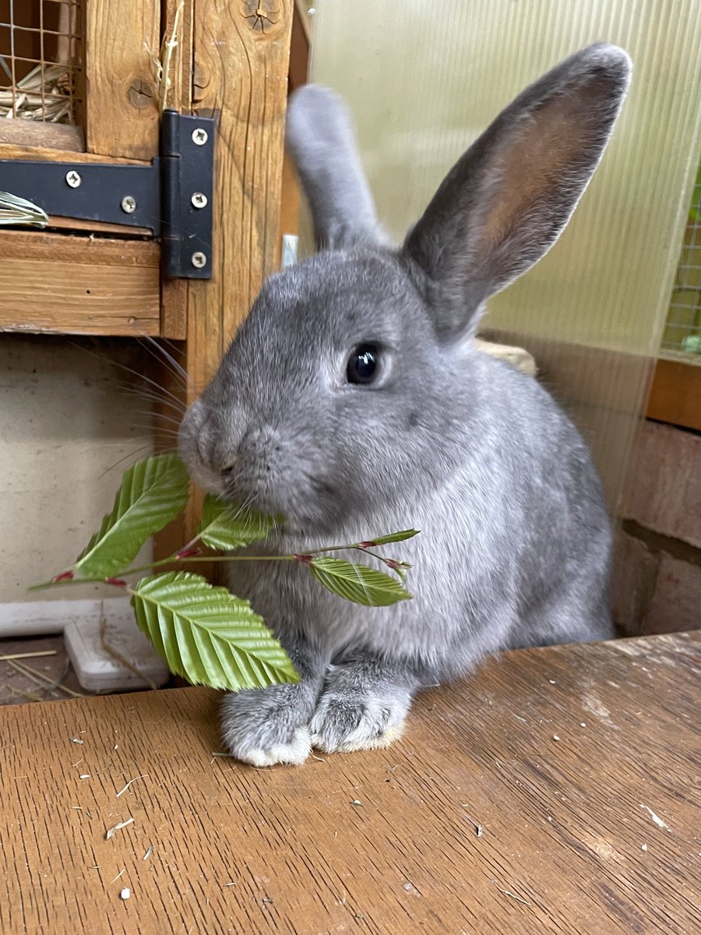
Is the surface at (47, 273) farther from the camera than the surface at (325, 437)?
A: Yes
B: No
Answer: A: Yes
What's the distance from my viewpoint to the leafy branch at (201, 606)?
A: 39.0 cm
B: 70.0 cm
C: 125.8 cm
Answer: A: 39.0 cm
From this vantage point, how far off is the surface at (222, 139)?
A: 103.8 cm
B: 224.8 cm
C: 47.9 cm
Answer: C: 47.9 cm
